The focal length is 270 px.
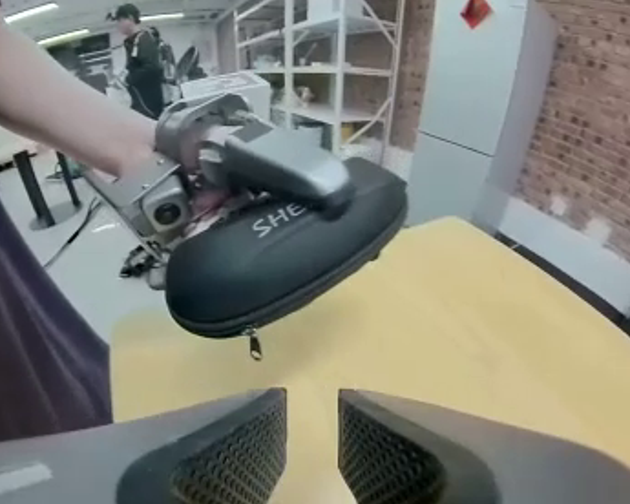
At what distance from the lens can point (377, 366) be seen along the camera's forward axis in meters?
0.257

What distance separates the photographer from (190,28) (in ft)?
14.000

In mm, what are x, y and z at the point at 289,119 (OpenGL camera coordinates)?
(-272, 1420, -2776)

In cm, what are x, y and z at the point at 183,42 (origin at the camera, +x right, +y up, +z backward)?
(-259.7, 415.3, -438.0)

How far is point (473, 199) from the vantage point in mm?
1369

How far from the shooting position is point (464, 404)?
8.76 inches

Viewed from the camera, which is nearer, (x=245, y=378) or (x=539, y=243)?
(x=245, y=378)

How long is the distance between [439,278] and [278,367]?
9.91 inches

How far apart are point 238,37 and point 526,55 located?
3987mm

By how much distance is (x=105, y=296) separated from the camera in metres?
1.341

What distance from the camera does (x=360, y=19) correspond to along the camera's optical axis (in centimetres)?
171.7

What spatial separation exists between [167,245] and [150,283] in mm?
1433

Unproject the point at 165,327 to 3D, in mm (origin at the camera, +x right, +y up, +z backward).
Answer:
(-166, -84, -278)

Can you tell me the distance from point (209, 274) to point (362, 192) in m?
0.086

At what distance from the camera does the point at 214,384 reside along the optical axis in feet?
0.756

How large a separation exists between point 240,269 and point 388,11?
110.89 inches

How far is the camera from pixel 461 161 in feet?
4.469

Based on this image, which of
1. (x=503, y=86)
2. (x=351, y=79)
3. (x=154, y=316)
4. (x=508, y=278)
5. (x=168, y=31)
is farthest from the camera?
(x=168, y=31)

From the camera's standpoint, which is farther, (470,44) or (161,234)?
(470,44)

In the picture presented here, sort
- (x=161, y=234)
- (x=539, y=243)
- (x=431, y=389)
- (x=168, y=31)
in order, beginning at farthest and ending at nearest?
(x=168, y=31)
(x=539, y=243)
(x=431, y=389)
(x=161, y=234)

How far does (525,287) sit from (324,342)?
0.322 m

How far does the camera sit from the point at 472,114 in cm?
121.4

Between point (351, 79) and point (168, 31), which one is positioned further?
point (168, 31)
